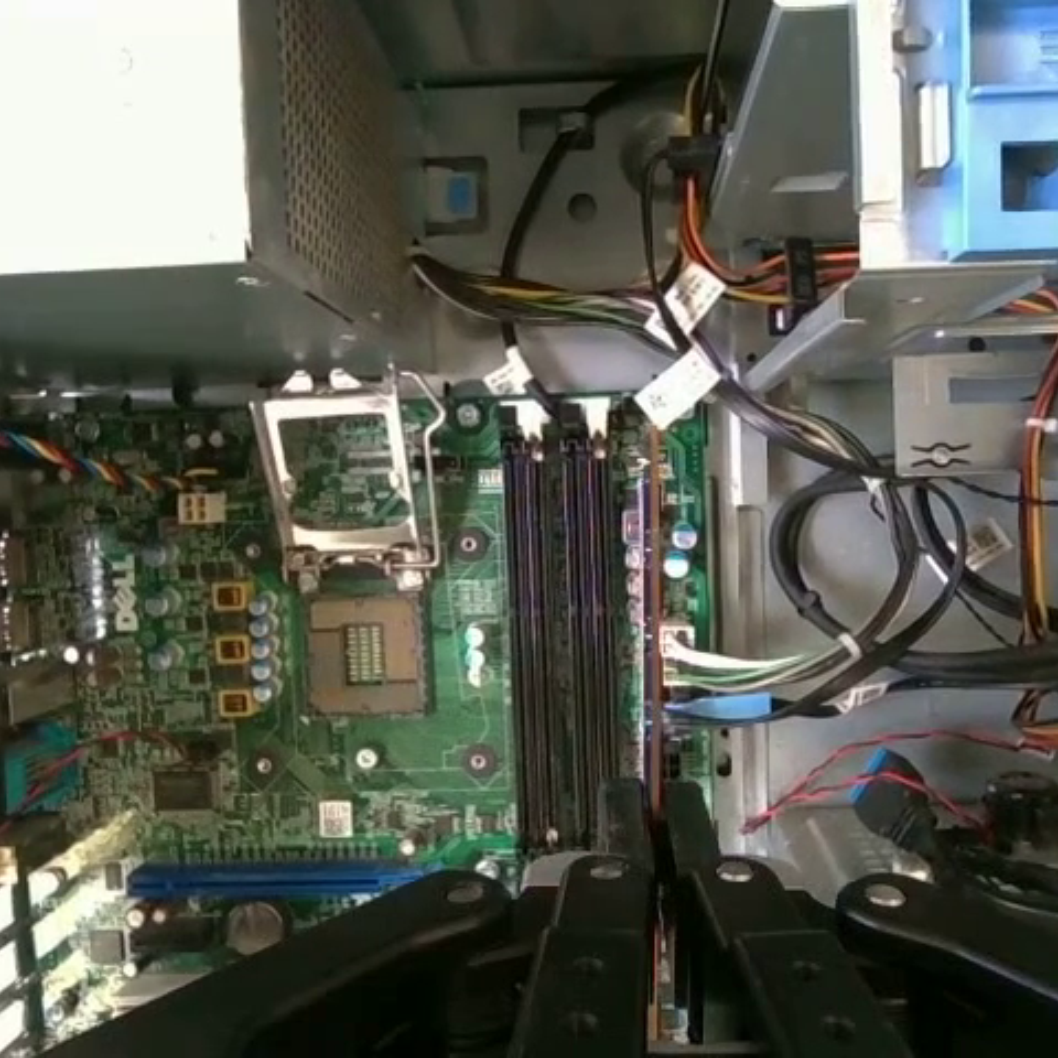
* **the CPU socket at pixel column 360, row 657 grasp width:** 4 centimeters
